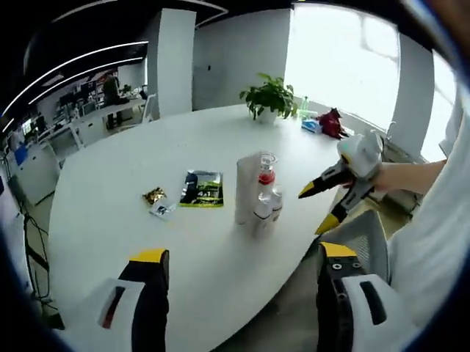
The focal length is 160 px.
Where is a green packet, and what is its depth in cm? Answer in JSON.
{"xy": [201, 192], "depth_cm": 42.9}
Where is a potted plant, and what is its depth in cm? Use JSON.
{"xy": [268, 100], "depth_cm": 89.4}
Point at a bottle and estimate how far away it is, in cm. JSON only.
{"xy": [263, 207], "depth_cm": 26.2}
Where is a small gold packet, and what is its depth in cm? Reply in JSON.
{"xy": [156, 194], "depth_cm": 40.7}
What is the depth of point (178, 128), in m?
0.86
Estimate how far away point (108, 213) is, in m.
0.32
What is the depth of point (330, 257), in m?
0.08
